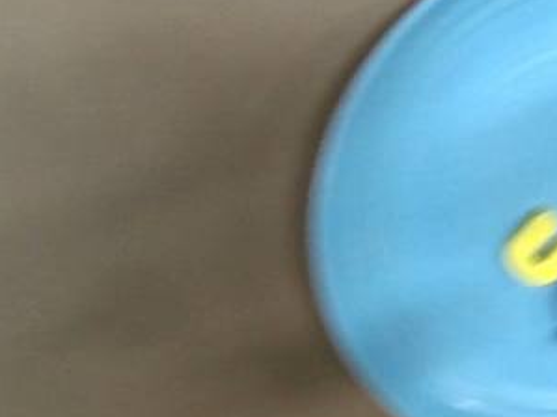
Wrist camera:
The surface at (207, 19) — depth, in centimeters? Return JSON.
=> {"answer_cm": 23.8}
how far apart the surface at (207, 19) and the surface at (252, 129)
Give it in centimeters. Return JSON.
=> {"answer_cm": 3.8}
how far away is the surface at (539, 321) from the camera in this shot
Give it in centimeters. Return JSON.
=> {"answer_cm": 25.7}
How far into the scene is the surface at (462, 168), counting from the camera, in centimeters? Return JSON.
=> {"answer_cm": 24.0}
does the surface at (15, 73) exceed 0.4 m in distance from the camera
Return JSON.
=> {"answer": false}
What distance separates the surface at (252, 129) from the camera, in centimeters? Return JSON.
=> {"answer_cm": 24.9}
